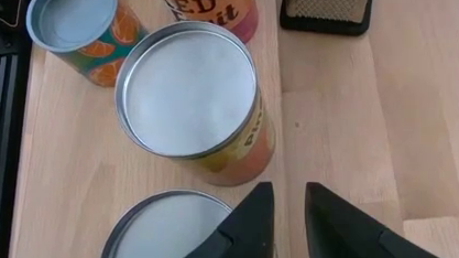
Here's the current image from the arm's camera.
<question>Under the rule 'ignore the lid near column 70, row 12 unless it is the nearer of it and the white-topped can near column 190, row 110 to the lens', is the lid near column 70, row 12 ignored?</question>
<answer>Yes</answer>
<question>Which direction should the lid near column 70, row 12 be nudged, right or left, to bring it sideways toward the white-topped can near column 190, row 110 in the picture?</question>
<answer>Right</answer>
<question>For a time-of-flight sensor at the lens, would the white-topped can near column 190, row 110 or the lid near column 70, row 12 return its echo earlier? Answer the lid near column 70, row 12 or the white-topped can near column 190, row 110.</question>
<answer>The white-topped can</answer>
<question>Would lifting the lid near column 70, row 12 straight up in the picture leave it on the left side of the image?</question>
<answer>Yes</answer>
